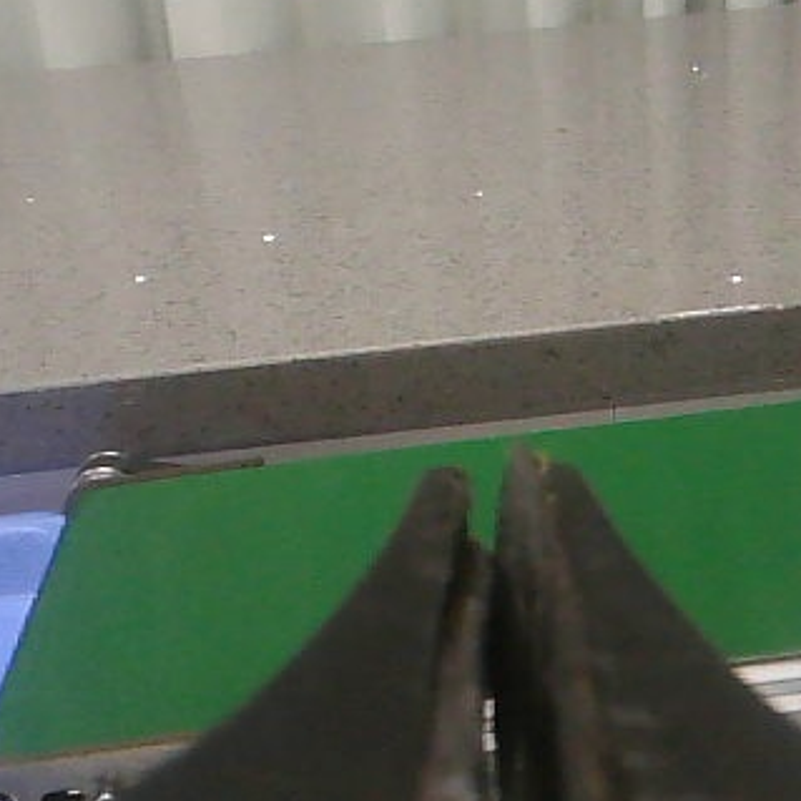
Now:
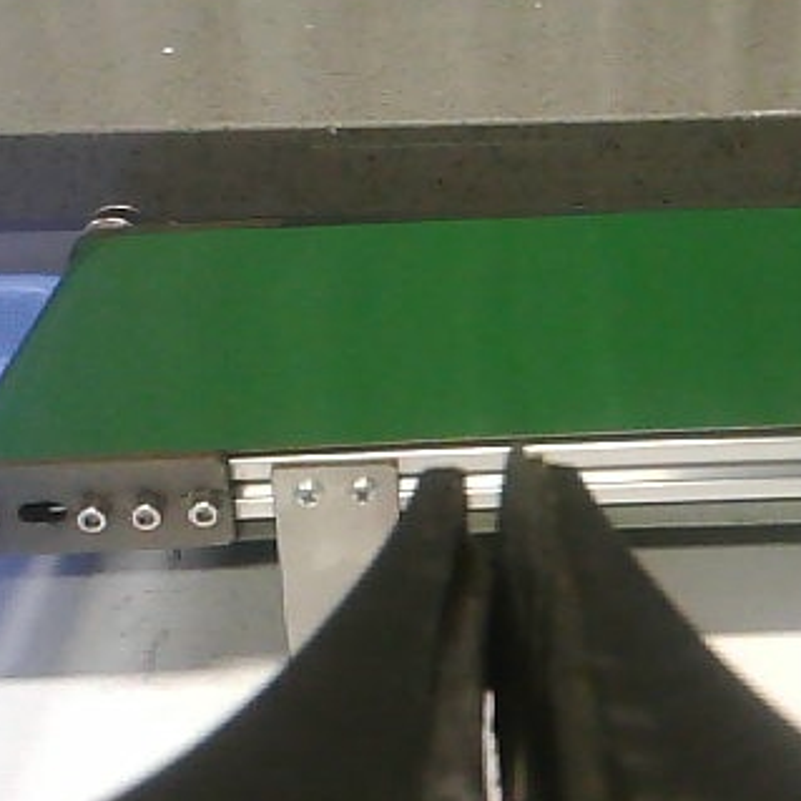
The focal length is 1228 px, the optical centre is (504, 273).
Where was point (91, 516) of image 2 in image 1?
[108, 799]
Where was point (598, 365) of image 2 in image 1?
hidden
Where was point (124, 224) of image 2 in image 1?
[113, 473]
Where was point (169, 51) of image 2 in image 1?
[141, 280]
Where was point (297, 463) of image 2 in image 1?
hidden
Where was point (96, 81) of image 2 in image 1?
[77, 322]
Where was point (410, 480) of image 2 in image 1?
hidden
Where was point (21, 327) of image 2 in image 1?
[21, 566]
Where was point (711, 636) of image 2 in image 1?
out of view
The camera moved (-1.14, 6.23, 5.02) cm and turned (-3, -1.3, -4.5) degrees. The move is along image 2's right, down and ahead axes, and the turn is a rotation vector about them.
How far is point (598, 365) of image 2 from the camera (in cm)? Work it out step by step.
Match in image 1: hidden, so can't triangulate
Estimated depth ≈ 37.0 cm
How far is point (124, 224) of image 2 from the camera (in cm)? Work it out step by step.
Match in image 1: (113, 473)
Lens distortion: small
Corrected for the turn = (113, 473) rotated by (3, 1.3, 4.5) degrees = (134, 377)
Parallax in y = 377 - 224 = 153 px
Pixels from centre = 377 - 273 = 104 px
Depth = (focal length * move down - pixels from centre * move ahead) / parallax = (1228 * 6.23 - 104 * 5.02) / 153 = (7650.44 - 522.08) / 153 = 7128.36 / 153 = 46.6 cm
